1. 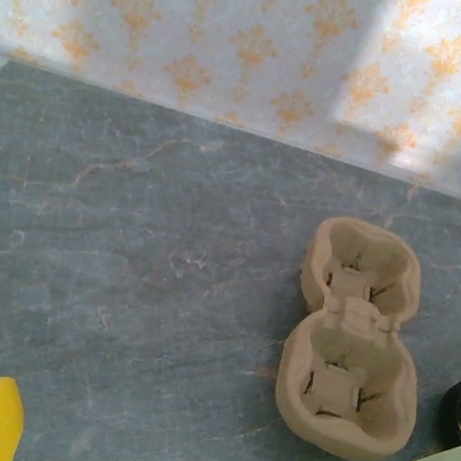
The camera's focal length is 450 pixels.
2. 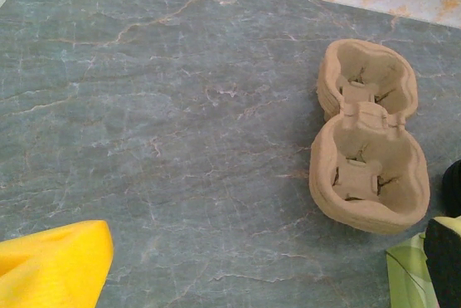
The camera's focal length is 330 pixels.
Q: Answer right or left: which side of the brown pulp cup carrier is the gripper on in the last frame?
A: Left.
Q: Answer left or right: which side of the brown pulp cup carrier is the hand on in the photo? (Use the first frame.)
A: Left.
